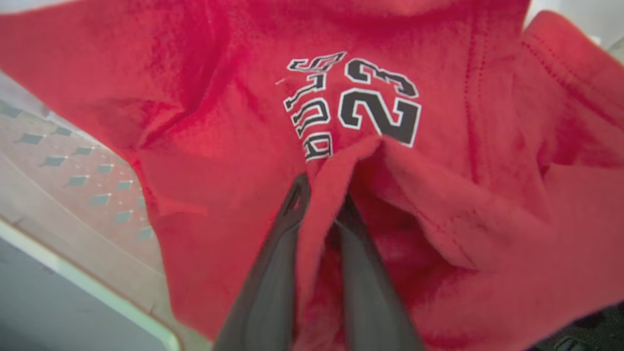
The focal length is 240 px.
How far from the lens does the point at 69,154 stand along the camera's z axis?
10.6 centimetres

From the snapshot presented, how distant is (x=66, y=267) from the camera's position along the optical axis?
0.078 metres

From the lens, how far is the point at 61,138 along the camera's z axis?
0.106 meters

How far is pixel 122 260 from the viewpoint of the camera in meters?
0.096

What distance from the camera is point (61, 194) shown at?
0.094 metres

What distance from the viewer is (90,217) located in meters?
0.098

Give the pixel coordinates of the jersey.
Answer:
[205, 107]

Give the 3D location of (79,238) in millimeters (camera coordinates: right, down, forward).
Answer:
(-94, 28, 89)

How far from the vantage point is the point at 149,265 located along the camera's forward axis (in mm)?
103

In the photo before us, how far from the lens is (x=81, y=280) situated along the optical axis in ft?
0.262
